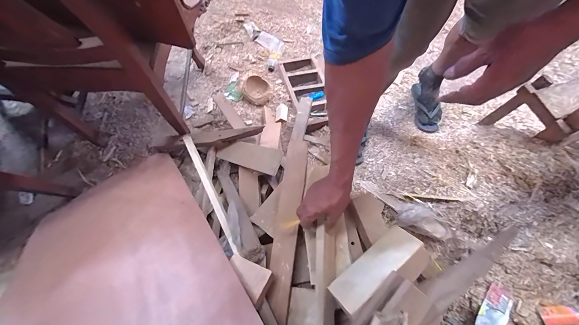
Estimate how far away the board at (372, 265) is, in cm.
52.6
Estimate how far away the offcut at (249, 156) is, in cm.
84.2
